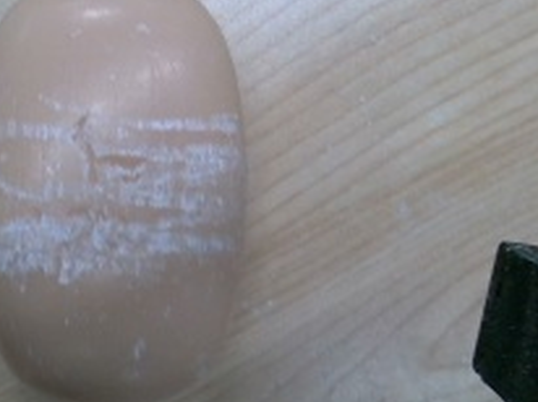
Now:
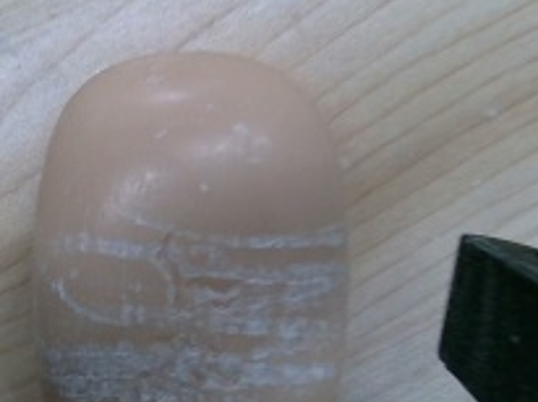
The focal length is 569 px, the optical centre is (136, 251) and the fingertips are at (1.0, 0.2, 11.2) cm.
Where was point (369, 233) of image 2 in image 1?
[273, 144]
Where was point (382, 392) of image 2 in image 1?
[291, 289]
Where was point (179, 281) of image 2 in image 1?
[92, 159]
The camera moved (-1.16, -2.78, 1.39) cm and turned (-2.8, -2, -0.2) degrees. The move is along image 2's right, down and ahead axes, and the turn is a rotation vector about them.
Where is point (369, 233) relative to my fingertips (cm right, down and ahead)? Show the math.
Same point in image 1: (273, 144)
Lens distortion: small
Without the rotation = (273, 144) rotated by (2.8, 2, 0.2) degrees = (296, 114)
Parallax in y = 114 − 233 = -119 px
Pixels from centre = 114 − 251 = -137 px
Depth = (focal length × move down − pixels from centre × move ahead) / parallax = (569 × (-2.78) − (-137) × 1.39) / (-119) = (-1581.82 − (-190.43)) / (-119) = -1391.39 / (-119) = 11.7 cm
Right of the camera = (x − centre x) × depth / focal length = (369 − 136) × 11.7 / 569 = 4.8 cm
Down from the camera = (y − centre y) × depth / focal length = (233 − 251) × 11.7 / 569 = -0.4 cm
From the fingertips = (right, down, depth) − fingertips = (4.8, -0.4, 11.7) − (1.0, 0.2, 11.2) = (3.8, -0.6, 0.5) cm
If I closed now, would that point be between the fingertips? maybe
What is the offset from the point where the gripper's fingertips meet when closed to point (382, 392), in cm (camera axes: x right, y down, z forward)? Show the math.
Same point in image 1: (291, 289)
Lens distortion: small
Without the rotation = (291, 289) rotated by (2.8, 2, 0.2) degrees = (312, 262)
Parallax in y = 262 − 392 = -130 px
Pixels from centre = 262 − 251 = 11 px
Depth = (focal length × move down − pixels from centre × move ahead) / parallax = (569 × (-2.78) − 11 × 1.39) / (-130) = (-1581.82 − 15.29) / (-130) = -1597.11 / (-130) = 12.3 cm
Right of the camera = (x − centre x) × depth / focal length = (382 − 136) × 12.3 / 569 = 5.3 cm
Down from the camera = (y − centre y) × depth / focal length = (392 − 251) × 12.3 / 569 = 3.0 cm
From the fingertips = (right, down, depth) − fingertips = (5.3, 3.0, 12.3) − (1.0, 0.2, 11.2) = (4.3, 2.8, 1.1) cm
If I closed now, would that point be between the fingertips? no
